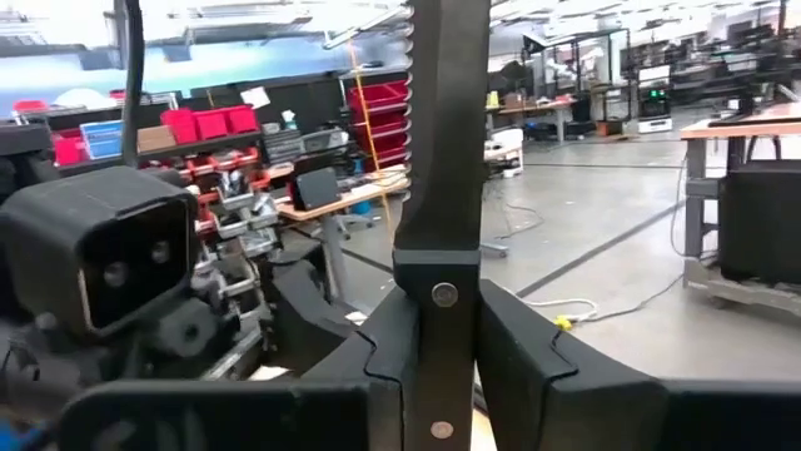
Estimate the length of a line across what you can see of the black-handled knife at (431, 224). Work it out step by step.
Physical span ≈ 1.8 cm
Endpoints: (399, 223), (479, 226)
Apparent span = √((479 - 399)² + (226 - 223)²) = 80 px
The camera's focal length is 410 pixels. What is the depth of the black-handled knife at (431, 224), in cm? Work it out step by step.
Depth = focal length · physical span / apparent span = 410 · 1.8 / 80 = 9.2 cm
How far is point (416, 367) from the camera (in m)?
0.08
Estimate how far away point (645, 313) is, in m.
2.10
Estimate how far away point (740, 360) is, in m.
1.66
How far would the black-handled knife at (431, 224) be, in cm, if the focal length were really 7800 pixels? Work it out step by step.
Depth = focal length · physical span / apparent span = 7800 · 1.8 / 80 = 175.5 cm
